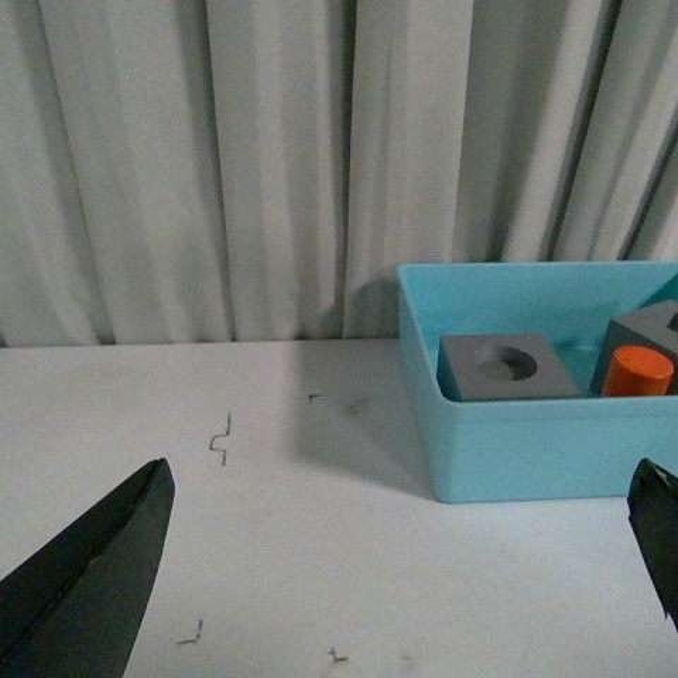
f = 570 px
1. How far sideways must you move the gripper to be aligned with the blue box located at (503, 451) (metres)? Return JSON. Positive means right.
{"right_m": 0.108}
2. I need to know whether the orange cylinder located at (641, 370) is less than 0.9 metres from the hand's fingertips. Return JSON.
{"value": true}
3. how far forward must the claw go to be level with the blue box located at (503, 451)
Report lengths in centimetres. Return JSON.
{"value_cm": 23.1}
